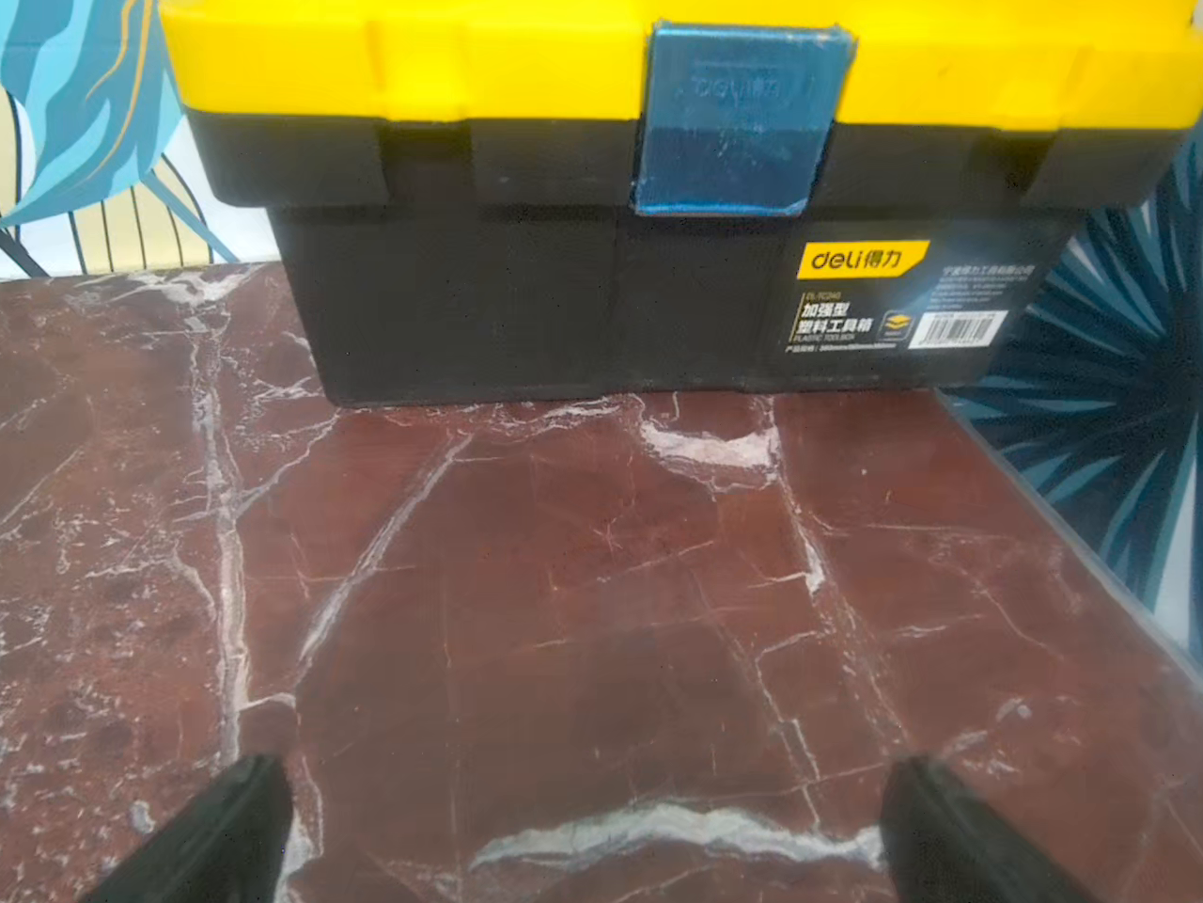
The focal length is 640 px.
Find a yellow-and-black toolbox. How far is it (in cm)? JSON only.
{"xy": [669, 117], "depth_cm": 20.8}
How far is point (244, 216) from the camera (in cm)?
40.7
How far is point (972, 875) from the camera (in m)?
0.075
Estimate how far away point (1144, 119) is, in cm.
22.6
